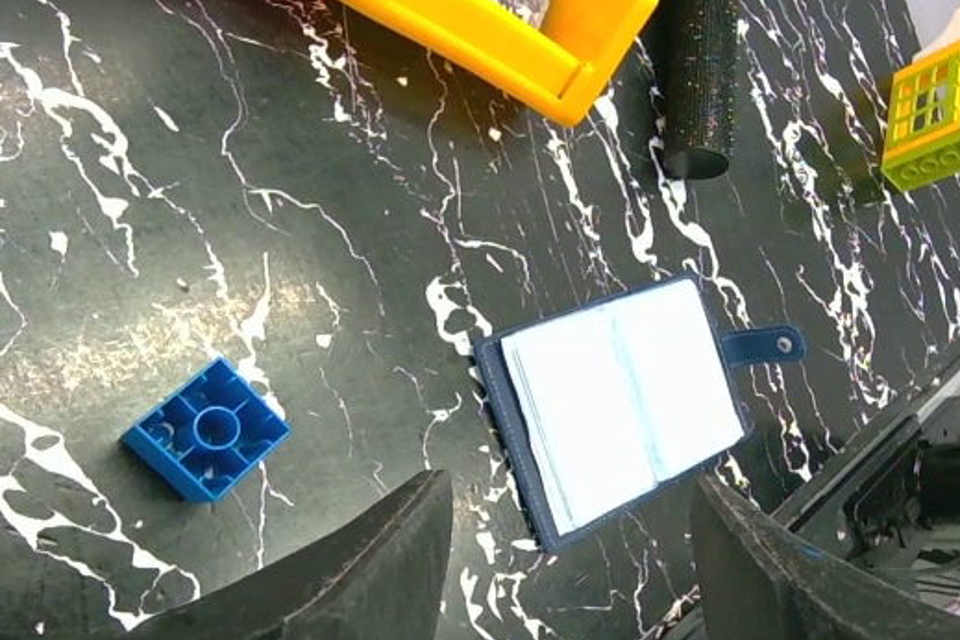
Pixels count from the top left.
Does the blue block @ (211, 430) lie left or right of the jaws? left
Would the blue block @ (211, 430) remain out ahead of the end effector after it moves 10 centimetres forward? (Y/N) N
